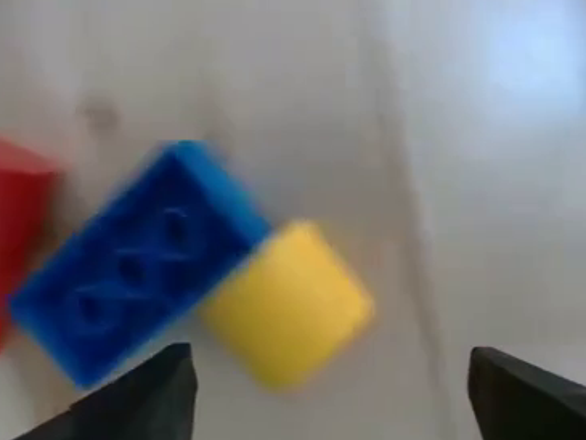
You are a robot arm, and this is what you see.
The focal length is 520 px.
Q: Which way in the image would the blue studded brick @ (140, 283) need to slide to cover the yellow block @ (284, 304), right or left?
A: right
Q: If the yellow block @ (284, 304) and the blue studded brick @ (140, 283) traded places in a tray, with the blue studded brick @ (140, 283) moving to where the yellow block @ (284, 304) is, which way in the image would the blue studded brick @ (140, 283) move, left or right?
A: right
